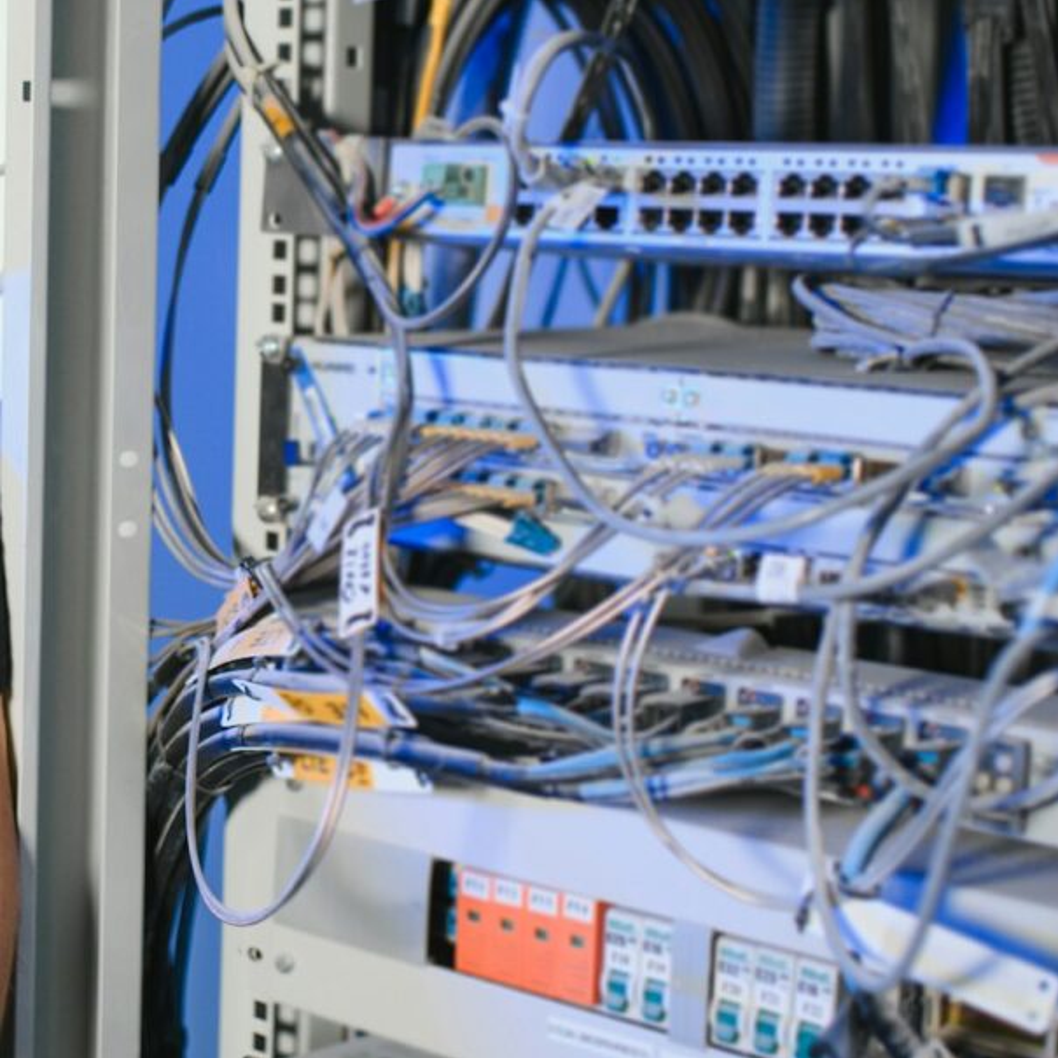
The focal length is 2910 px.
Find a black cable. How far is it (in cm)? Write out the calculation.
Pixel: (194, 121)
Endpoints: (158, 196), (226, 56)
Size in pixels = sqrt((226 - 158)^2 + (196 - 56)^2) = 156 px
Actual size ≈ 6.8 cm
Distance = focal length * actual size / size in pixels = 2910 * 6.8 / 156 = 126.8 cm
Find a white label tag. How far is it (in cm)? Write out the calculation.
Pixel: (359, 574)
Endpoints: (355, 633), (366, 509)
Size in pixels = sqrt((366 - 355)^2 + (633 - 509)^2) = 124 px
Actual size ≈ 5.0 cm
Distance = focal length * actual size / size in pixels = 2910 * 5.0 / 124 = 117.3 cm
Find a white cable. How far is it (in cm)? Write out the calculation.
Pixel: (326, 810)
Endpoints: (226, 925), (359, 635)
Size in pixels = sqrt((359 - 226)^2 + (925 - 635)^2) = 319 px
Actual size ≈ 12.7 cm
Distance = focal length * actual size / size in pixels = 2910 * 12.7 / 319 = 115.9 cm
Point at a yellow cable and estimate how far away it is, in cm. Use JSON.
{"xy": [432, 53], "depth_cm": 129.6}
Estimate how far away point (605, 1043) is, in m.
1.136
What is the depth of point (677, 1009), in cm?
112.0
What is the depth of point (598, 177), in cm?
116.3
